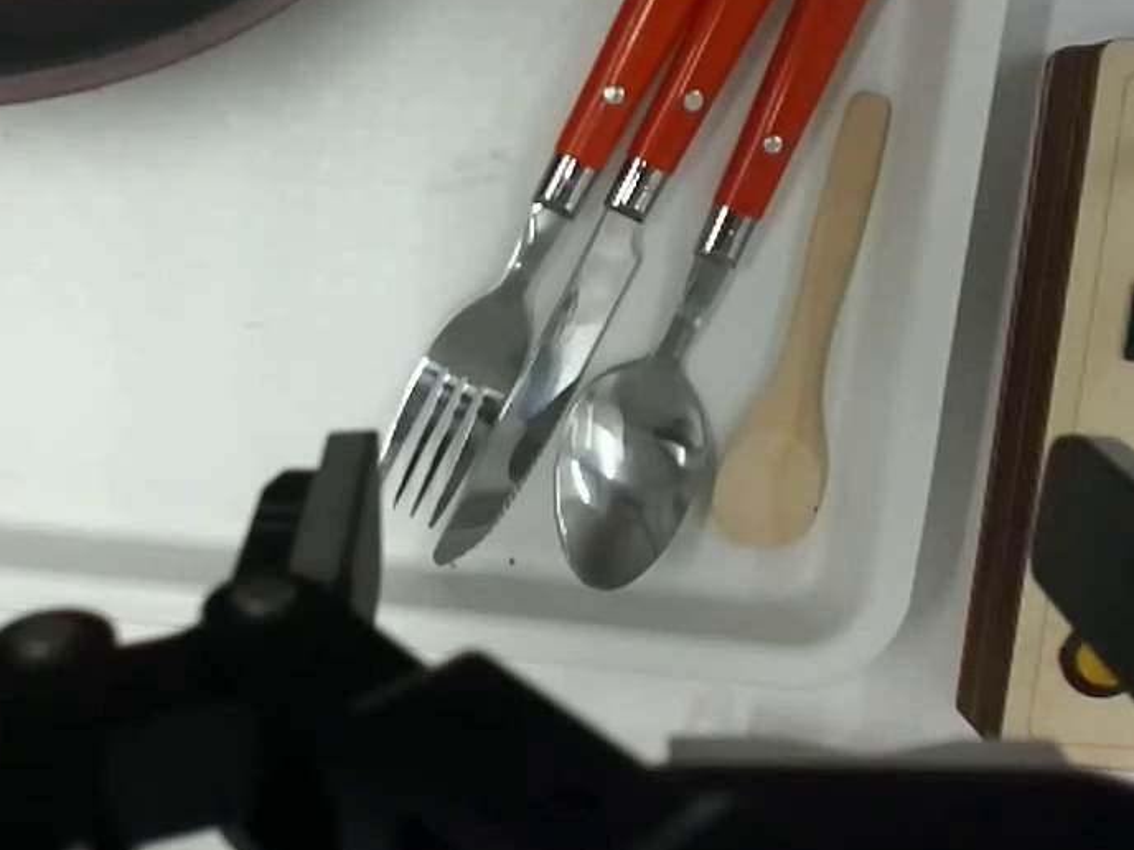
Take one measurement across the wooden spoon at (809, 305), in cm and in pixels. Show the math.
True size: about 12.7 cm
Opposite edges: (756, 549), (857, 93)
Size in pixels = sqrt((857 - 756)^2 + (549 - 93)^2) = 467 px
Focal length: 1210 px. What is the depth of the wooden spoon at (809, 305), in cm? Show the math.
Depth = focal length * true size / size in pixels = 1210 * 12.7 / 467 = 32.9 cm
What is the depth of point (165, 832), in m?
0.113
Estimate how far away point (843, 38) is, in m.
0.308
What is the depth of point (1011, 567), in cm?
31.8
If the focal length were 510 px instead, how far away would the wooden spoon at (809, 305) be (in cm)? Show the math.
Depth = focal length * true size / size in pixels = 510 * 12.7 / 467 = 13.9 cm
